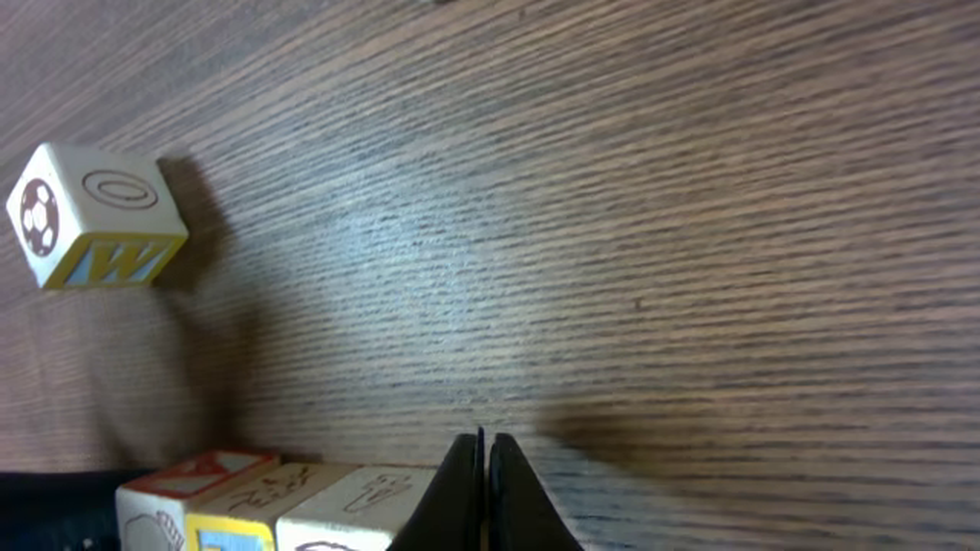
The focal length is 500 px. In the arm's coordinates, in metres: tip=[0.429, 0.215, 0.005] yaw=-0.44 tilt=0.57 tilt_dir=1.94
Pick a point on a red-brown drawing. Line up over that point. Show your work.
Red-brown drawing: at (39, 205)
Where the gripper would land: (514, 430)
Error right in the picture ~ -0.129 m
Error up in the picture ~ 0.051 m
Picture right, in the arm's axes = (cos(yaw), sin(yaw)) = (cos(-0.44), sin(-0.44)) = (0.905, -0.426)
Picture up, in the arm's axes = (-sin(yaw), cos(yaw)) = (0.426, 0.905)
Move = error right * picture right + error up * picture up = -0.129 * (0.905, -0.426) + 0.051 * (0.426, 0.905) = (-0.095, 0.101) m
New position = tip + move = (0.429, 0.215) + (-0.095, 0.101) = (0.334, 0.316) m
Length of the move = sqrt((-0.095)**2 + 0.101**2) = 0.139 m
Already lined up (within 0.02 m)? 0.139 >= 0.02, so no
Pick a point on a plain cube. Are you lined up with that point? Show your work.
Plain cube: at (352, 518)
Where the gripper would land: (514, 430)
Error right in the picture ~ -0.024 m
Error up in the picture ~ -0.014 m
Picture right, in the arm's axes = (cos(yaw), sin(yaw)) = (cos(-0.44), sin(-0.44)) = (0.905, -0.426)
Picture up, in the arm's axes = (-sin(yaw), cos(yaw)) = (0.426, 0.905)
Move = error right * picture right + error up * picture up = -0.024 * (0.905, -0.426) + (-0.014) * (0.426, 0.905) = (-0.028, -0.002) m
New position = tip + move = (0.429, 0.215) + (-0.028, -0.002) = (0.401, 0.213) m
Length of the move = sqrt((-0.028)**2 + (-0.002)**2) = 0.028 m
Lined up (within 0.02 m)? 0.028 >= 0.02, so no
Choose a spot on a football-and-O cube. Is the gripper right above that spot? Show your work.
Football-and-O cube: at (100, 230)
Where the gripper would land: (514, 430)
Error right in the picture ~ -0.109 m
Error up in the picture ~ 0.044 m
Picture right, in the arm's axes = (cos(yaw), sin(yaw)) = (cos(-0.44), sin(-0.44)) = (0.905, -0.426)
Picture up, in the arm's axes = (-sin(yaw), cos(yaw)) = (0.426, 0.905)
Move = error right * picture right + error up * picture up = -0.109 * (0.905, -0.426) + 0.044 * (0.426, 0.905) = (-0.080, 0.086) m
New position = tip + move = (0.429, 0.215) + (-0.080, 0.086) = (0.349, 0.301) m
Length of the move = sqrt((-0.080)**2 + 0.086**2) = 0.117 m
Lined up (within 0.02 m)? 0.117 >= 0.02, so no
